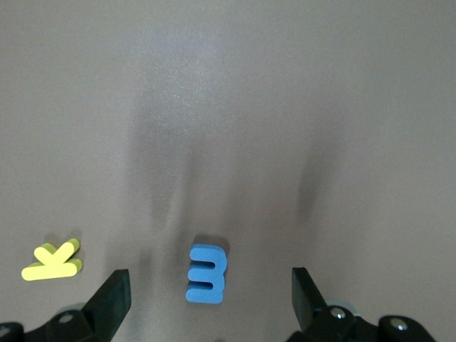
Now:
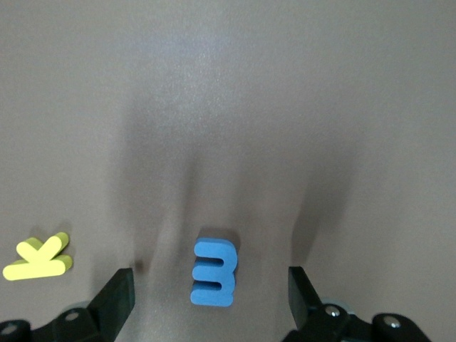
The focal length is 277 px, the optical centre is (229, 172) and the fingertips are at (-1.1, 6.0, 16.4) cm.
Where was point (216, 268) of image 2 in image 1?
[208, 270]
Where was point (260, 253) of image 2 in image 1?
[247, 257]
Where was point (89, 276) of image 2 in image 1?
[97, 277]
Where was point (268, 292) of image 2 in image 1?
[254, 291]
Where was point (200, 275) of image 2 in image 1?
[194, 276]
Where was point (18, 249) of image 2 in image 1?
[36, 253]
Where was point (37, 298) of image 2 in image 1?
[50, 296]
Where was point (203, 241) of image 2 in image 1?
[197, 247]
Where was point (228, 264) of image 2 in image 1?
[219, 267]
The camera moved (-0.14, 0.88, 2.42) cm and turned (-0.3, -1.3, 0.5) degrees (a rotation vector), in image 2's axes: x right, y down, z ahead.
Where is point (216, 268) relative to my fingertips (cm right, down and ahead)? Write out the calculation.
In image 1: (208, 270)
Lens distortion: small
Without the rotation = (208, 270) rotated by (0.3, 1.3, -0.5) degrees = (215, 268)
Parallax in x = 215 − 216 = -1 px, too small to triangulate
Estimated depth ≈ 15.0 cm
Right of the camera = (x − centre x) × depth ÷ focal length = (216 − 229) × 15.0 ÷ 277 = -0.7 cm
Down from the camera = (y − centre y) × depth ÷ focal length = (268 − 172) × 15.0 ÷ 277 = 5.2 cm
Offset = (right, down, depth) − fingertips = (-0.7, 5.2, 15.0) − (-1.1, 6.0, 16.4) = (0.4, -0.8, -1.4) cm
Between the fingers? yes
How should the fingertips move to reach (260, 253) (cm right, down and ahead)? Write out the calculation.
In image 1: (247, 257)
Lens distortion: small
Without the rotation = (247, 257) rotated by (0.3, 1.3, -0.5) degrees = (254, 255)
Parallax in x = 254 − 260 = -6 px, too small to triangulate
Estimated depth ≈ 15.7 cm
Right of the camera = (x − centre x) × depth ÷ focal length = (260 − 229) × 15.7 ÷ 277 = 1.8 cm
Down from the camera = (y − centre y) × depth ÷ focal length = (253 − 172) × 15.7 ÷ 277 = 4.6 cm
Offset = (right, down, depth) − fingertips = (1.8, 4.6, 15.7) − (-1.1, 6.0, 16.4) = (2.9, -1.4, -0.7) cm
Between the fingers? maybe
